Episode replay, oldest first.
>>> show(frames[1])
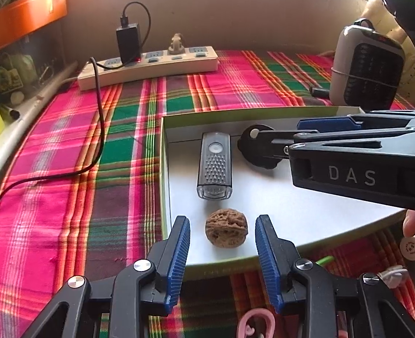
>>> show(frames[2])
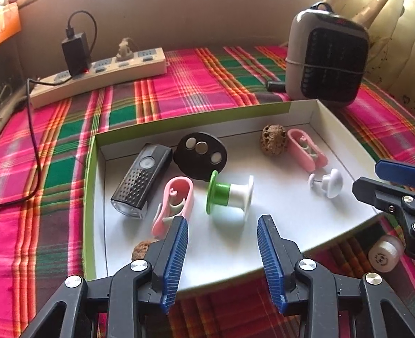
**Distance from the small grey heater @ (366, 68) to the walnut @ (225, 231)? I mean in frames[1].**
280 mm.

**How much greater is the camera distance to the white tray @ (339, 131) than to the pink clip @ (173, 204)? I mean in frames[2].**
36 mm.

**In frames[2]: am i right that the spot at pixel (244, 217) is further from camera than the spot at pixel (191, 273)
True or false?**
True.

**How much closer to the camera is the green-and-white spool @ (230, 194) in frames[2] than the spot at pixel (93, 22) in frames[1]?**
257 mm.

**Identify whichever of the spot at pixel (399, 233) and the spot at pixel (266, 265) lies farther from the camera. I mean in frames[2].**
The spot at pixel (399, 233).

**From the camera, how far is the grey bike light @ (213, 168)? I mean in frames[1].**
182 mm.

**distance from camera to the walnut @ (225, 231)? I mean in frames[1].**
145 mm.

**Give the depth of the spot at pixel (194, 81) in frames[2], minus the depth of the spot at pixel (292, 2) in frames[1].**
-84 mm.

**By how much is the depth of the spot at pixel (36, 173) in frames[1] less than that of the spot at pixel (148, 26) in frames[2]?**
220 mm.

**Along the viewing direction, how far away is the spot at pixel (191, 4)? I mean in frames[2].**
411 mm.

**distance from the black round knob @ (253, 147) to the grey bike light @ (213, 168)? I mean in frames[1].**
49 mm.

